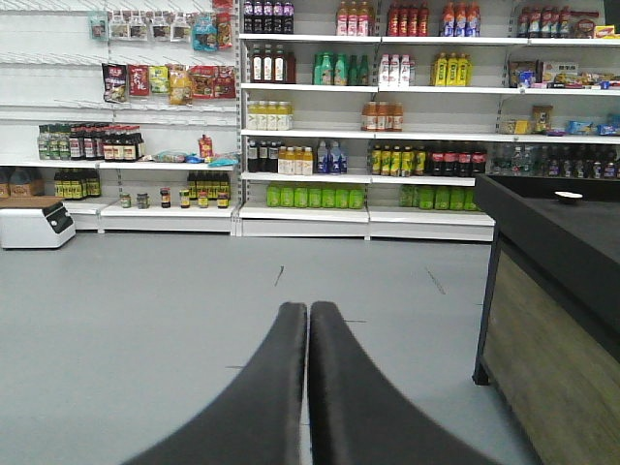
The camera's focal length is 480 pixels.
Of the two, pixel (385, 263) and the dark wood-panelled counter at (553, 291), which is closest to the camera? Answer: The dark wood-panelled counter at (553, 291).
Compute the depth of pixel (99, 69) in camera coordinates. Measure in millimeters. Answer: Roughly 3326 millimeters.
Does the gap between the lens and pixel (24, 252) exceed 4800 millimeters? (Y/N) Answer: N.
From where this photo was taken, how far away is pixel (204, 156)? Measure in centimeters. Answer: Roughly 339.3 centimeters.
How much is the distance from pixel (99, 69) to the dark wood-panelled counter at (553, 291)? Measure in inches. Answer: Roughly 125.5 inches.
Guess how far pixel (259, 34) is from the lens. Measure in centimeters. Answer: Roughly 296.6 centimeters.
